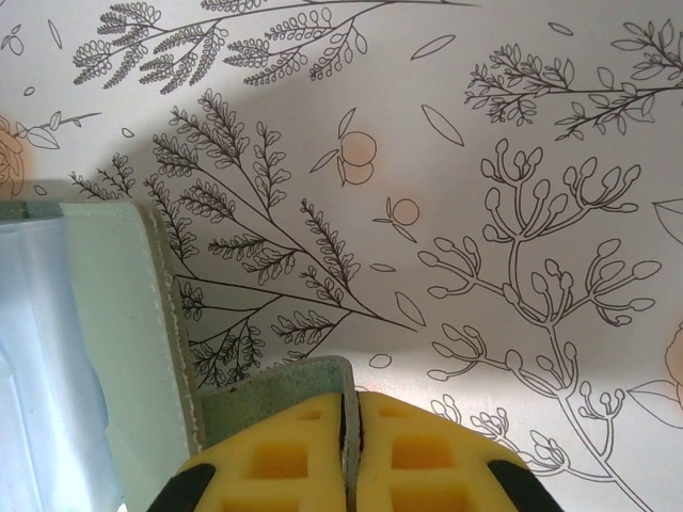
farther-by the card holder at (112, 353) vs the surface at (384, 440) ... 4 centimetres
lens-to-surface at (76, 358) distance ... 12 centimetres
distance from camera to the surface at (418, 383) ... 11 centimetres
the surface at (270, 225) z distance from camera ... 12 centimetres
